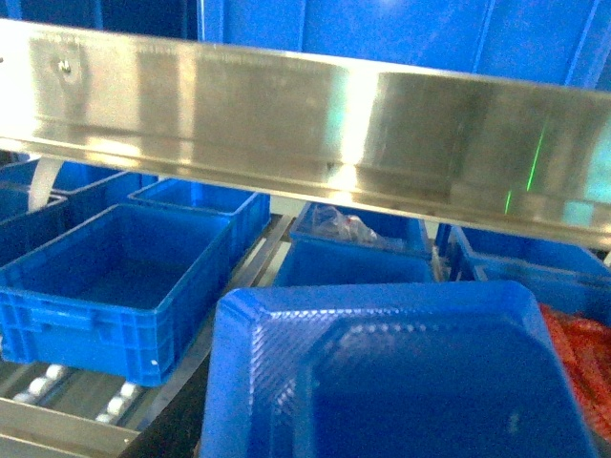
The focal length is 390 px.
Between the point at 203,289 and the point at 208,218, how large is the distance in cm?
22.4

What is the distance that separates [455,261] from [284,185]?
83.3 centimetres

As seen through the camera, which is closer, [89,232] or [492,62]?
[492,62]

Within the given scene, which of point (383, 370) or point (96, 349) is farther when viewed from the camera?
point (96, 349)

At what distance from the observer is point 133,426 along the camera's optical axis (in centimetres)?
62.6

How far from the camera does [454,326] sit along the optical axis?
0.10m

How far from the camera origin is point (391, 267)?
35.89 inches

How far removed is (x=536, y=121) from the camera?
0.23m

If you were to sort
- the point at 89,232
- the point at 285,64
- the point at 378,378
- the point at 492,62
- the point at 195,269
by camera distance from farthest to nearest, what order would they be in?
the point at 89,232
the point at 195,269
the point at 492,62
the point at 285,64
the point at 378,378

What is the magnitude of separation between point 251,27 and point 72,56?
0.422 feet

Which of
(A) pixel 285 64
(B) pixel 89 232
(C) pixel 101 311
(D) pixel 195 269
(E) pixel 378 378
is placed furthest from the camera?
(B) pixel 89 232

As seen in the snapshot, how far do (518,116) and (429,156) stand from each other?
5.7 centimetres

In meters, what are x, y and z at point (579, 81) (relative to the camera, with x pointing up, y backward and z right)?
(0.115, -0.281, 0.195)

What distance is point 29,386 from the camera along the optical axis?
2.166ft

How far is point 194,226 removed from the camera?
0.98m

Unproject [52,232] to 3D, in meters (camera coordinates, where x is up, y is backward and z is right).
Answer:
(0.014, -0.943, -0.638)

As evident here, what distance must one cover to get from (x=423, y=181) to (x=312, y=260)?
67.6cm

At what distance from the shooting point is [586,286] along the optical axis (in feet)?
2.83

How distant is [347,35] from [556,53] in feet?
0.49

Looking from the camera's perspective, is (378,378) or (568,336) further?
(568,336)

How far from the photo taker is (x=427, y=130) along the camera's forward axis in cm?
24.7

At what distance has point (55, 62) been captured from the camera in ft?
0.90

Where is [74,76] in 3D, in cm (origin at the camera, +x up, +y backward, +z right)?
(11.6, -27.5, -17.0)
